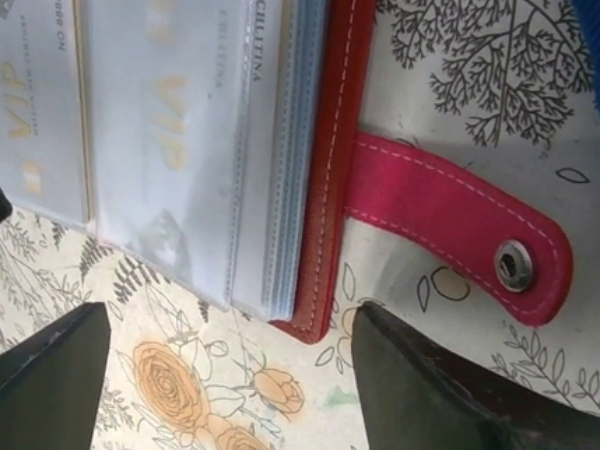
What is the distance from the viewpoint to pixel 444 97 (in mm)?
129

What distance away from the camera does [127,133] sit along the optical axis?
0.17 m

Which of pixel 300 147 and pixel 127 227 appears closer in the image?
pixel 300 147

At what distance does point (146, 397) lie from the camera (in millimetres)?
238

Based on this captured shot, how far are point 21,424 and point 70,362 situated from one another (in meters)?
0.03

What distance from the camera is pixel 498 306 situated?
0.14 metres

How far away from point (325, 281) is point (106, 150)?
0.251ft

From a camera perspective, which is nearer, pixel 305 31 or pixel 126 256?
pixel 305 31

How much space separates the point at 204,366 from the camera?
208 mm

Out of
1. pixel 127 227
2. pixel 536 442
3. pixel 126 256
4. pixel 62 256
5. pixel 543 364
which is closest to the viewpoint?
pixel 536 442

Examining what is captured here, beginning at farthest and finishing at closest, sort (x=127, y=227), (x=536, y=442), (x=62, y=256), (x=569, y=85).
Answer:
(x=62, y=256), (x=127, y=227), (x=569, y=85), (x=536, y=442)

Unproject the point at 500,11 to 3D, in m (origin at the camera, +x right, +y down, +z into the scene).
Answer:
(0.037, -0.040, 0.118)

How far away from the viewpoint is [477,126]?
0.13 m

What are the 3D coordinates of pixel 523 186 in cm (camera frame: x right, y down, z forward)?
(4.4, -0.8, 12.6)

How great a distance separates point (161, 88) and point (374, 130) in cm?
5.7

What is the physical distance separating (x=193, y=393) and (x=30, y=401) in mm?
133

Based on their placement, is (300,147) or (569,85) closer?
(569,85)

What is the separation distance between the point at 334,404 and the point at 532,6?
0.381 feet

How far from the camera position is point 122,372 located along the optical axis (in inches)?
9.54

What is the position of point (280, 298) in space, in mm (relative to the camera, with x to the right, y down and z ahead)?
(-6, 20, 165)

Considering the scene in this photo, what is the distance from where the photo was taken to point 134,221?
18.3 cm

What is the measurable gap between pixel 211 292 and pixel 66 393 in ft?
0.23

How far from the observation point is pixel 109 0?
15.7 centimetres
